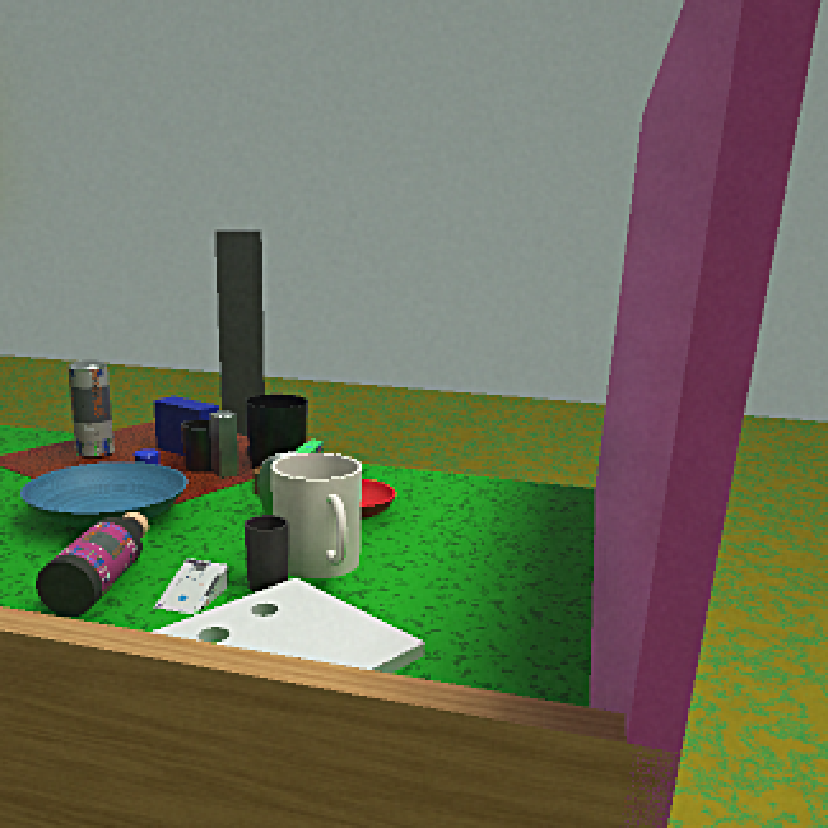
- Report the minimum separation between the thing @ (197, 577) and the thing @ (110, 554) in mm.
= 46
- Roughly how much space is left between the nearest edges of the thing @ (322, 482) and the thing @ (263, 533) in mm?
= 10
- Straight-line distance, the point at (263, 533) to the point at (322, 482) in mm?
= 75
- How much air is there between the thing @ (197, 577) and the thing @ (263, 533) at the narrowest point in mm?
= 18
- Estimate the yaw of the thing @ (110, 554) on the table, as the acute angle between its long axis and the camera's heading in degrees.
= 3
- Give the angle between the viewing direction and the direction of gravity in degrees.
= 77
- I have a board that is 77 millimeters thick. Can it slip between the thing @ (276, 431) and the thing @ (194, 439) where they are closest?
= no
